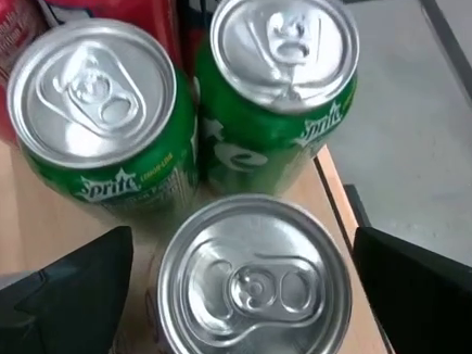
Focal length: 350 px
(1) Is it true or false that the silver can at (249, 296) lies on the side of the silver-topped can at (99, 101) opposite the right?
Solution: False.
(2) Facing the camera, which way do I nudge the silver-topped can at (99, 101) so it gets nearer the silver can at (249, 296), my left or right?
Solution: Left.
